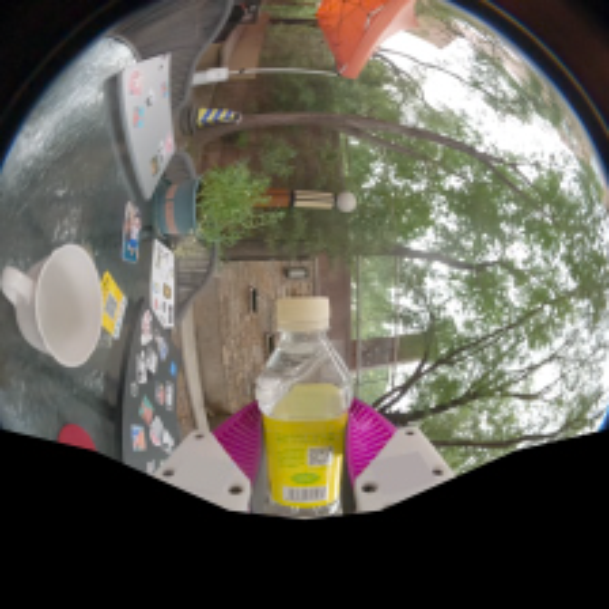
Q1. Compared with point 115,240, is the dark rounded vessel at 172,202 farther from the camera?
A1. Yes.

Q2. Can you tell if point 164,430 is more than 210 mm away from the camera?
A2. Yes.

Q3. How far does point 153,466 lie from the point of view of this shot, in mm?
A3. Somewhere near 311 mm.

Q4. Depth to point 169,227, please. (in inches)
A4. It's roughly 17.7 in from the lens.

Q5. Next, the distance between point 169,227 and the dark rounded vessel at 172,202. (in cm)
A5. approx 5.6 cm

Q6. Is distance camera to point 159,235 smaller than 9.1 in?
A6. No.

